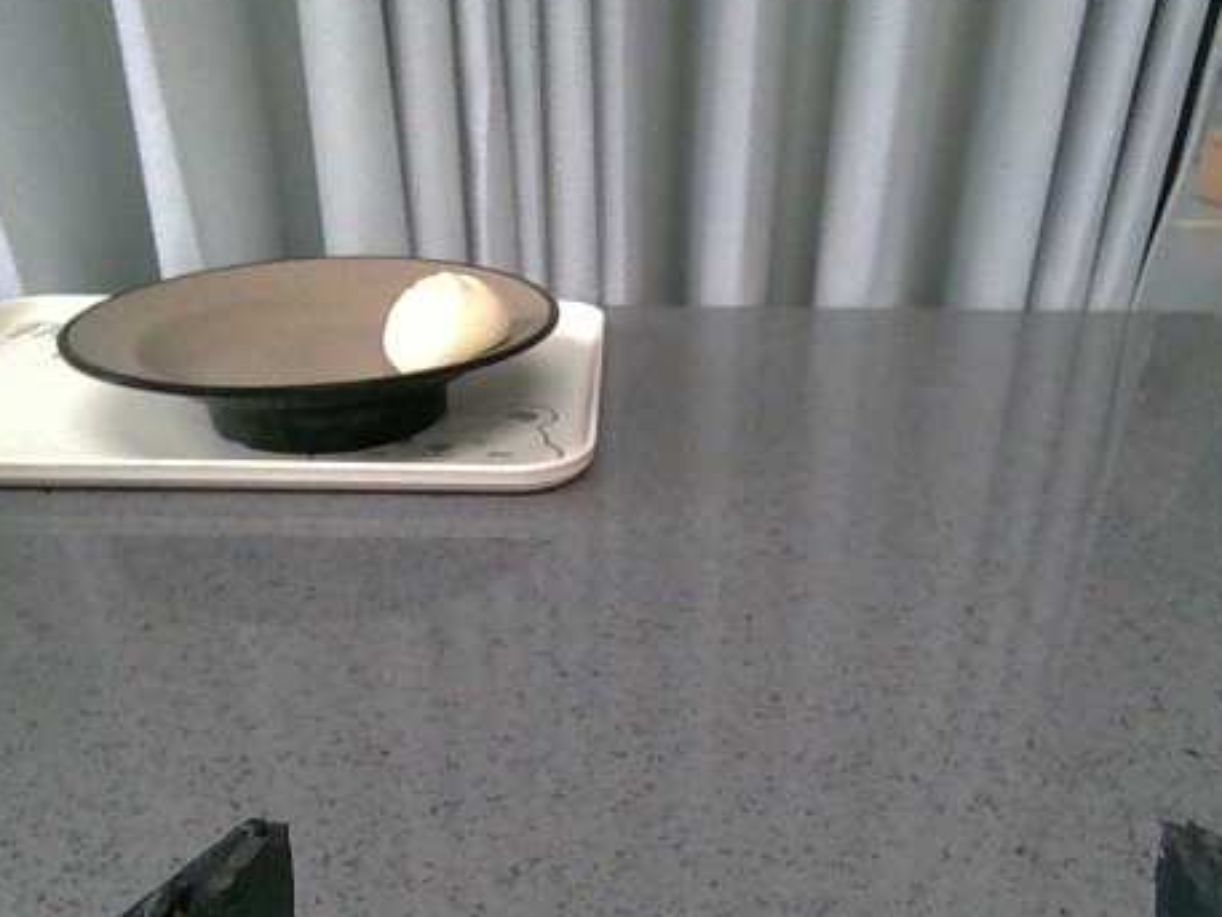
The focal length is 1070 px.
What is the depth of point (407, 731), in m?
0.305
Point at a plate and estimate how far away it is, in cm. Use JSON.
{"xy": [274, 346], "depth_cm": 55.2}
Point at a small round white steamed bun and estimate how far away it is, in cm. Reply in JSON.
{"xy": [445, 319], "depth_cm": 46.6}
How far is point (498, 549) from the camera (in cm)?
40.4
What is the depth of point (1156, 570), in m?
0.395
